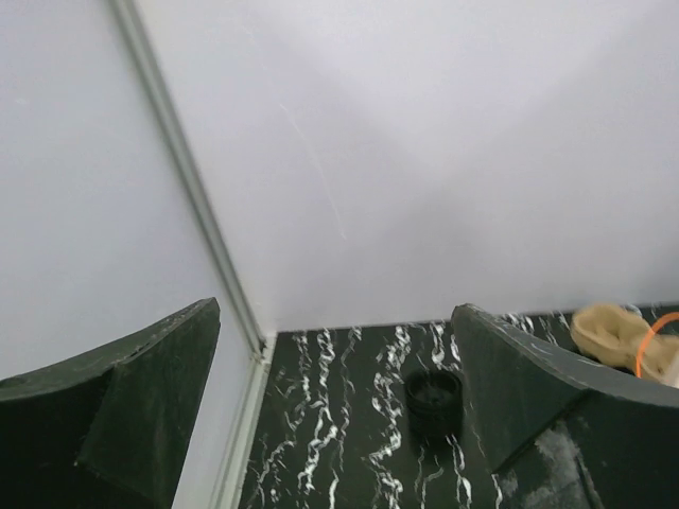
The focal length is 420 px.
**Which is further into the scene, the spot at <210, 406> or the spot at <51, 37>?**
spot at <210, 406>

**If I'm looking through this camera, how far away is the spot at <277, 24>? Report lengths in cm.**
55.3

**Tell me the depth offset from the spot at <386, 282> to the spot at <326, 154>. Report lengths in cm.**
-15.6

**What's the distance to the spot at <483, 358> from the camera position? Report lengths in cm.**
12.1

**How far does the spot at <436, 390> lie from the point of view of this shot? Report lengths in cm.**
66.3

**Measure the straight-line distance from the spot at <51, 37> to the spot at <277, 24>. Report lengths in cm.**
26.4

